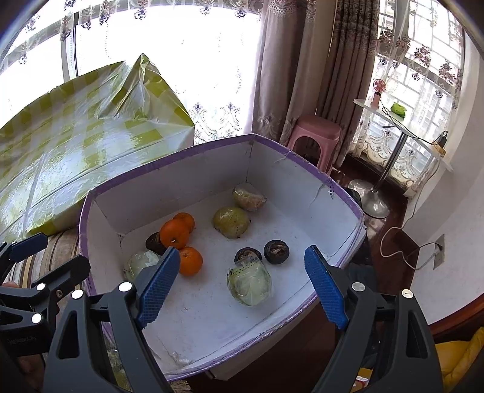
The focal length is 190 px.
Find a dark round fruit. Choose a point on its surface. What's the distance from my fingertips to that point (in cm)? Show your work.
Where the fingertips would meet: pixel (244, 251), depth ≈ 12.9 cm
Dark round fruit: pixel (276, 250), depth ≈ 26.8 cm
Forward = object depth − fingertip depth = 26.8 − 12.9 = 13.9 cm
Right of the fingertips ≈ 4.8 cm
Down from the fingertips ≈ 3.8 cm
Total distance = √(forward² + right² + down²) = √(13.9² + 4.8² + 3.8²) = 15.2 cm
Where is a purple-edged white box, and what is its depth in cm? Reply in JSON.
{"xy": [202, 328], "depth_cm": 19.9}
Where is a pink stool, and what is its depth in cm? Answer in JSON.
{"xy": [321, 130], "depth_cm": 98.6}
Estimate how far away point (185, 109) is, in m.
0.329
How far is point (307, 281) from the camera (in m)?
0.257
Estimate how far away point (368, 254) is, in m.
0.921
